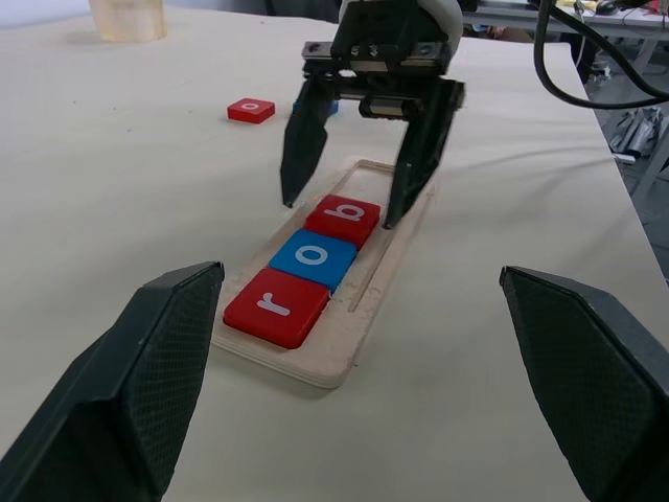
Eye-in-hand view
<question>Let me know the depth of the spot at pixel (375, 82). Answer in centimeters. Reply in plain English.</question>
<answer>Looking through the camera, the spot at pixel (375, 82) is about 19.8 cm away.</answer>
<question>please estimate depth for the wooden tray at (368, 288)
Answer in centimeters. Reply in plain English.</question>
<answer>The distance between the lens and the wooden tray at (368, 288) is 16.6 cm.</answer>
<question>How long would a straight line from the wooden tray at (368, 288) to the spot at pixel (375, 82) be, in centimeters? Reply in plain English.</question>
<answer>In the real scene, the wooden tray at (368, 288) and the spot at pixel (375, 82) are separated by 10.3 cm, point to point.</answer>
<question>What is the depth value of the spot at pixel (414, 249), in centimeters? Reply in plain English.</question>
<answer>The picture puts the spot at pixel (414, 249) at a depth of 20.0 cm.</answer>
<question>Camera distance of the spot at pixel (145, 432), in centimeters? Reply in plain English.</question>
<answer>The camera's distance to the spot at pixel (145, 432) comes out to 6.1 cm.</answer>
